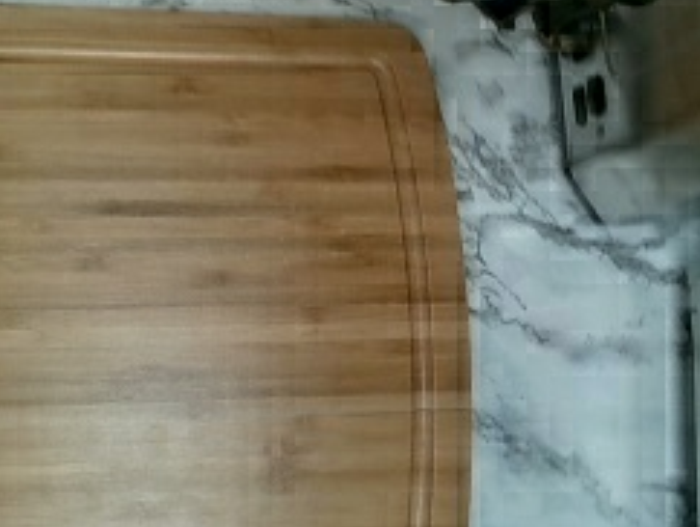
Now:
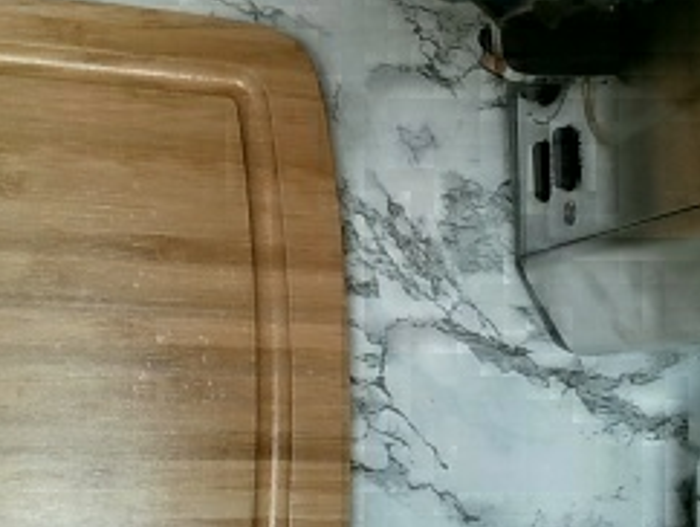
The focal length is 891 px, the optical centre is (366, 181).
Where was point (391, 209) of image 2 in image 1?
[477, 141]
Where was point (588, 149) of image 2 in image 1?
[610, 88]
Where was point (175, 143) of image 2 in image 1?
[338, 105]
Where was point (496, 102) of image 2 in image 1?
[542, 62]
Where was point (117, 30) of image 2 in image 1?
[294, 33]
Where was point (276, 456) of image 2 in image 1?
[420, 301]
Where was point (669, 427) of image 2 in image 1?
[674, 276]
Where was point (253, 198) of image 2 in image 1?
[391, 138]
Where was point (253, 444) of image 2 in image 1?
[405, 293]
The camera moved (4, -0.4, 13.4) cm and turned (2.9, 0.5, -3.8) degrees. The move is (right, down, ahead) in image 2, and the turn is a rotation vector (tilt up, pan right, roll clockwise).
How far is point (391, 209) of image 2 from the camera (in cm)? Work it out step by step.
Same point in image 1: (477, 141)
Lens distortion: small
Corrected for the turn = (477, 141) rotated by (-2.9, -0.5, 3.8) degrees = (470, 193)
Parallax in x = 470 − 391 = 79 px
Pixels from centre = 470 − 366 = 104 px
Depth = (focal length × move right − pixels from centre × move ahead) ÷ parallax = (891 × 4 − 104 × 13.4) ÷ 79 = (3564 − 1393.6) ÷ 79 = 2170.4 ÷ 79 = 27.5 cm
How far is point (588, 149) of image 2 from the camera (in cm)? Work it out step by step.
Same point in image 1: (610, 88)
Lens distortion: small
Corrected for the turn = (610, 88) rotated by (-2.9, -0.5, 3.8) degrees = (605, 150)
Parallax in x = 605 − 588 = 17 px
Pixels from centre = 605 − 366 = 239 px
Depth = (focal length × move right − pixels from centre × move ahead) ÷ parallax = (891 × 4 − 239 × 13.4) ÷ 17 = (3564 − 3202.6) ÷ 17 = 361.4 ÷ 17 = 21.3 cm
